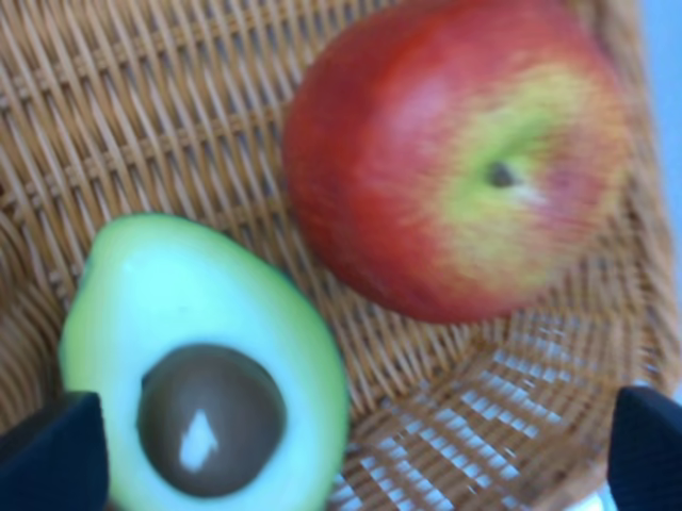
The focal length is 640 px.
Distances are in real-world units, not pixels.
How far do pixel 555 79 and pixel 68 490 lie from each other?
114mm

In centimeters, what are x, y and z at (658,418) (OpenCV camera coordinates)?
(5.1, 2.6, 10.4)

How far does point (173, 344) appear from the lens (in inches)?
5.53

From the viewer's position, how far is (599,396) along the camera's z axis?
0.206 m

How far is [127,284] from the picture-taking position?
13.7cm

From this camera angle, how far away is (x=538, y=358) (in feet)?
0.742

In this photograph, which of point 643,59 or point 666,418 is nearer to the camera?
point 666,418

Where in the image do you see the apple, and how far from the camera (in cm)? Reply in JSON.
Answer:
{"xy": [458, 160], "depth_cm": 12.7}

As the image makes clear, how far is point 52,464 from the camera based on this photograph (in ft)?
0.322

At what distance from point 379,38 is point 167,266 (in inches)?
2.57

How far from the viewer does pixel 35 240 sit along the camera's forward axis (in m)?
0.176

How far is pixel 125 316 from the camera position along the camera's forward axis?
0.138m

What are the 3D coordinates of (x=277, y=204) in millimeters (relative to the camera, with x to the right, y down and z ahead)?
(-20, -17, 203)

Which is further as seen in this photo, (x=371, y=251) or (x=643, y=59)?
(x=643, y=59)

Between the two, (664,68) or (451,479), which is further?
(664,68)

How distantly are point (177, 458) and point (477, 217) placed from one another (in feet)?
0.264

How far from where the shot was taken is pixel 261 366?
14.4 centimetres

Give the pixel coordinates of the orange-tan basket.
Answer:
[160, 106]
